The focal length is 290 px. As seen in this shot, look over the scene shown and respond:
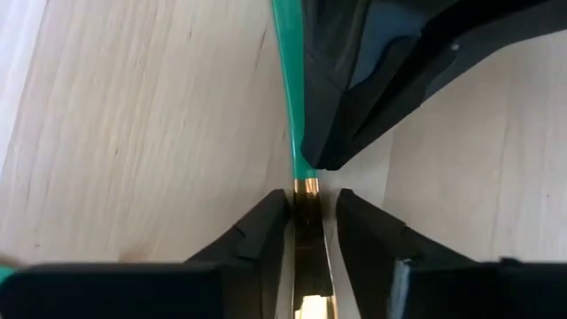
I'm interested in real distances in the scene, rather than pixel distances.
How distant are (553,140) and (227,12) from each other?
0.443 ft

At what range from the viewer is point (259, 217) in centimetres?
8.0

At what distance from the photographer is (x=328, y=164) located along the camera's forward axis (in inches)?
3.79

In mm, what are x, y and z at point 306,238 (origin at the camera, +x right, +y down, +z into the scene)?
(9, 28, 101)

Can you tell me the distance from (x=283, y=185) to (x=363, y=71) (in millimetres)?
51

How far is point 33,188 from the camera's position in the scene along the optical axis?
0.098 metres

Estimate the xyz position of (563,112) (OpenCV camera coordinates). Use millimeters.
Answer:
(111, -18, 112)

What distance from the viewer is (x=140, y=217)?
100 millimetres

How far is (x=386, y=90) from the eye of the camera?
2.86 inches

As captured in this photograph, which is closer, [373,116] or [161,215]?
[373,116]

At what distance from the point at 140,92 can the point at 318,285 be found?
93mm

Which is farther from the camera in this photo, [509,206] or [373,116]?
[509,206]

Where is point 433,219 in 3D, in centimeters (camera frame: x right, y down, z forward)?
(5.7, 2.2, 10.7)

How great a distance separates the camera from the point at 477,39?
62 mm

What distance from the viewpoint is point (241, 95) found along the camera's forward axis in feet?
0.342

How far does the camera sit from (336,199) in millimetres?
104

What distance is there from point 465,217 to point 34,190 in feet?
0.510

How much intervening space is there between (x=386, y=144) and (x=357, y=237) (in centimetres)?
4.1

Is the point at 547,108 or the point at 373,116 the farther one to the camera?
the point at 547,108

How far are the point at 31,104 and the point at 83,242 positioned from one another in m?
0.052

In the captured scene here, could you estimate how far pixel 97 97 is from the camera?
101 millimetres
